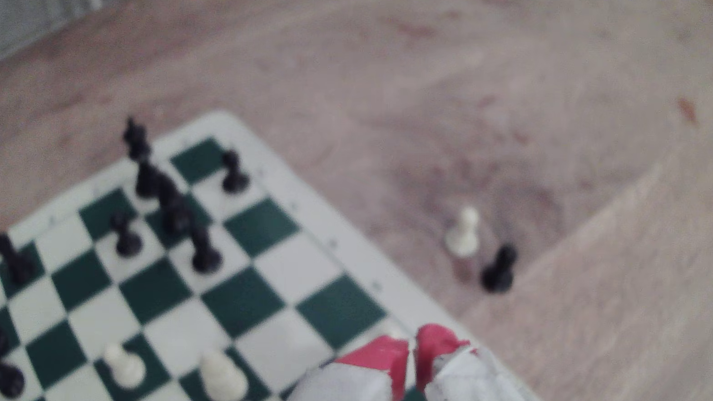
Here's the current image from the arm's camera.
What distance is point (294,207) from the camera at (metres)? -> 0.325 m
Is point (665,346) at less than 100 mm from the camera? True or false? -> false
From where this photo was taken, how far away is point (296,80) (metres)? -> 0.404 m
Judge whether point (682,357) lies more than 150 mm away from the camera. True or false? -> true
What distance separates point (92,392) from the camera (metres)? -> 0.247 m
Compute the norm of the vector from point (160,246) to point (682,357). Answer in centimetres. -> 31.1 cm
